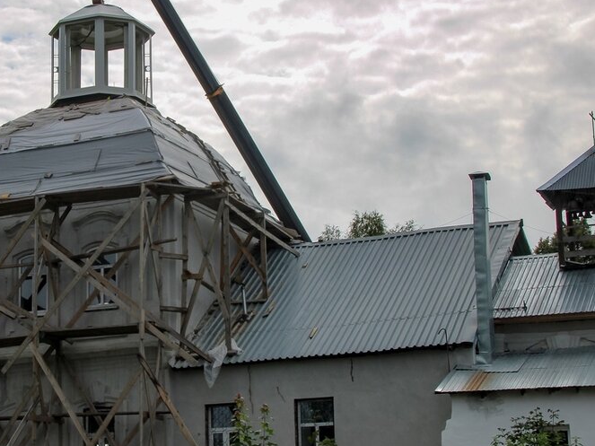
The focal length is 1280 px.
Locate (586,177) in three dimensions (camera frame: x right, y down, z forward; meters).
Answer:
(5.86, -0.94, 26.48)

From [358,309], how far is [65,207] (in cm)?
665

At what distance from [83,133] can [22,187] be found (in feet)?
6.41

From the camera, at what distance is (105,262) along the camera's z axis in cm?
2746

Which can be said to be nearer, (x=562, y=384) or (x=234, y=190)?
(x=562, y=384)

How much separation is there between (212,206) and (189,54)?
6987 mm

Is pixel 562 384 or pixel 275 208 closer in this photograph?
pixel 562 384

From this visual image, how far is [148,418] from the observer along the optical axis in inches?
974

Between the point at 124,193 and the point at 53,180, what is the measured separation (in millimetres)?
2558

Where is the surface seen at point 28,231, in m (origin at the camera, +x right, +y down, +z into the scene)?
(-5.87, 0.18, 27.69)

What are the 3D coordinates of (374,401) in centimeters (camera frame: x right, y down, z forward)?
(144, 334, 2422)

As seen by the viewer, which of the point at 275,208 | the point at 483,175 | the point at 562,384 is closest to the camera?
the point at 562,384

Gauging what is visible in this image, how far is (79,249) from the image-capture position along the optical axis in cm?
2737

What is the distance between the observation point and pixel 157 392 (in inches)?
972

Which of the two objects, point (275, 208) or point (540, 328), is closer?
point (540, 328)

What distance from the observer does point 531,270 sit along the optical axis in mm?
27002

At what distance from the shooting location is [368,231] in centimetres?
4920

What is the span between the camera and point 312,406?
24.9 meters

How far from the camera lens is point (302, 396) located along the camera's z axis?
81.4 feet

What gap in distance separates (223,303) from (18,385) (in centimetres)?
466

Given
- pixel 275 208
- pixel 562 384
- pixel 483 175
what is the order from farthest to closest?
pixel 275 208 → pixel 483 175 → pixel 562 384

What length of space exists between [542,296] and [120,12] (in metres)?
13.3

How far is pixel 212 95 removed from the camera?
33.8m
